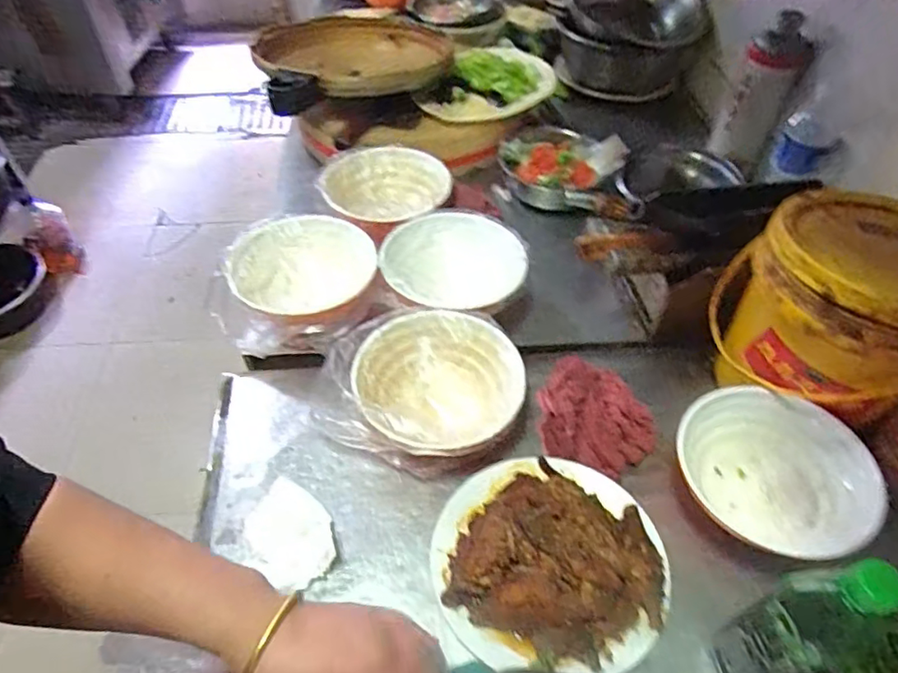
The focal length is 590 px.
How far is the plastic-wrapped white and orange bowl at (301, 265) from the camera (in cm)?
78.5
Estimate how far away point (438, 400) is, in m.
0.625
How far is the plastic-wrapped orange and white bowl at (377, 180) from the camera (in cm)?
87.2
